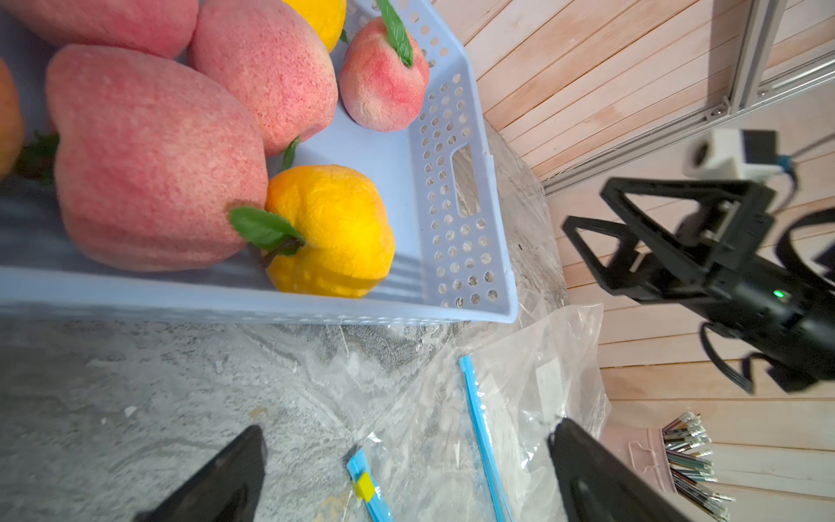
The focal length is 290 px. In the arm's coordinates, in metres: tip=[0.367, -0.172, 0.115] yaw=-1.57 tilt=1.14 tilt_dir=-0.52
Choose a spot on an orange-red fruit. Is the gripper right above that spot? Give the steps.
Orange-red fruit: pixel (161, 156)
Going straight down, the gripper lands at: (273, 425)
Gap right in the picture ≈ -0.081 m
Gap up in the picture ≈ 0.073 m
Picture right, in the arm's axes = (cos(yaw), sin(yaw)) = (cos(-1.57), sin(-1.57)) = (0.001, -1.000)
Picture up, in the arm's axes = (-sin(yaw), cos(yaw)) = (1.000, 0.001)
Move = gap right · picture right + gap up · picture up = -0.081 · (0.001, -1.000) + 0.073 · (1.000, 0.001) = (0.073, 0.081) m
Goal = tip + move = (0.367, -0.172) + (0.073, 0.081) = (0.440, -0.091) m
Length of the move = √(0.073² + 0.081²) = 0.109 m
Lined up (within 0.02 m)? 0.109 ≥ 0.02, so no
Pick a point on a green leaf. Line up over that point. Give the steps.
Green leaf: pixel (262, 227)
Going straight down, the gripper lands at: (273, 425)
Gap right in the picture ≈ -0.044 m
Gap up in the picture ≈ 0.071 m
Picture right, in the arm's axes = (cos(yaw), sin(yaw)) = (cos(-1.57), sin(-1.57)) = (0.001, -1.000)
Picture up, in the arm's axes = (-sin(yaw), cos(yaw)) = (1.000, 0.001)
Move = gap right · picture right + gap up · picture up = -0.044 · (0.001, -1.000) + 0.071 · (1.000, 0.001) = (0.071, 0.044) m
Goal = tip + move = (0.367, -0.172) + (0.071, 0.044) = (0.438, -0.128) m
Length of the move = √(0.071² + 0.044²) = 0.084 m
Lined up already (within 0.02 m)? 0.084 ≥ 0.02, so no
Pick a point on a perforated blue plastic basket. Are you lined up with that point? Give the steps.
Perforated blue plastic basket: pixel (450, 278)
Going straight down, the gripper lands at: (273, 425)
Gap right in the picture ≈ 0.122 m
Gap up in the picture ≈ 0.107 m
Picture right, in the arm's axes = (cos(yaw), sin(yaw)) = (cos(-1.57), sin(-1.57)) = (0.001, -1.000)
Picture up, in the arm's axes = (-sin(yaw), cos(yaw)) = (1.000, 0.001)
Move = gap right · picture right + gap up · picture up = 0.122 · (0.001, -1.000) + 0.107 · (1.000, 0.001) = (0.107, -0.122) m
Goal = tip + move = (0.367, -0.172) + (0.107, -0.122) = (0.474, -0.294) m
Length of the move = √(0.107² + (-0.122)²) = 0.162 m
Lined up (within 0.02 m)? 0.162 ≥ 0.02, so no
